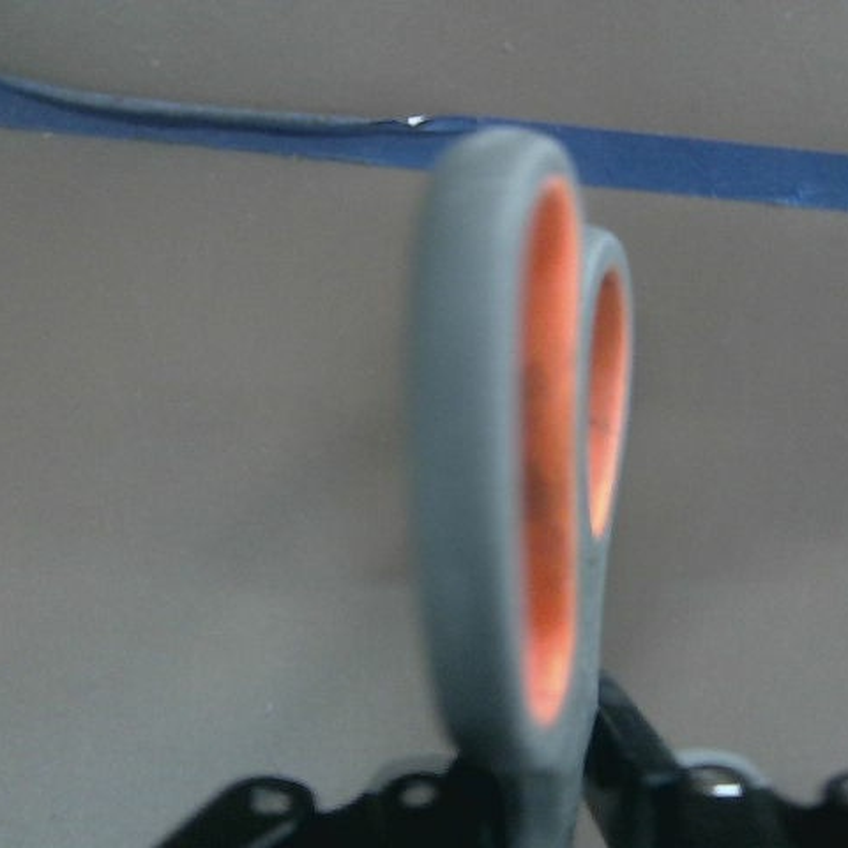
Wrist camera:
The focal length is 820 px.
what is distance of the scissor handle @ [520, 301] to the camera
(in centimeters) 13.0 centimeters
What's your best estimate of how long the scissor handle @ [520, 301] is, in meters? 0.107 meters
